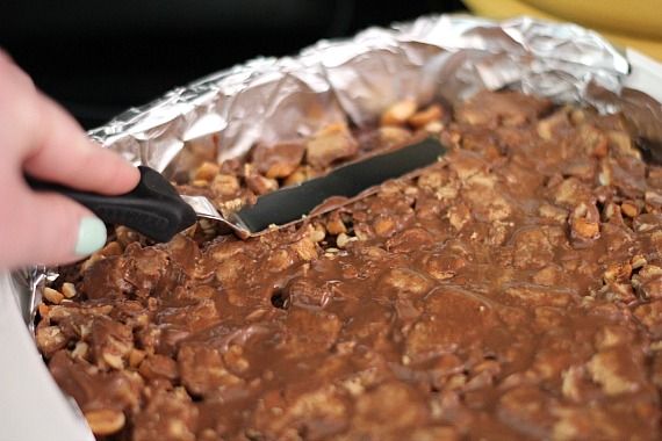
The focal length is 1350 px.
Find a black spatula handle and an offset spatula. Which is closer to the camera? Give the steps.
Black spatula handle: pixel (135, 205), depth ≈ 54.1 cm
Offset spatula: pixel (250, 218), depth ≈ 61.3 cm
Compare the depths: 54.1 < 61.3
Closer to the camera: black spatula handle
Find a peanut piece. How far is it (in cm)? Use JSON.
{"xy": [105, 421], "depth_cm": 51.4}
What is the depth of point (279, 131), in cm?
68.2
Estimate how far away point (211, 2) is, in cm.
79.3
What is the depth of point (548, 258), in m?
0.59
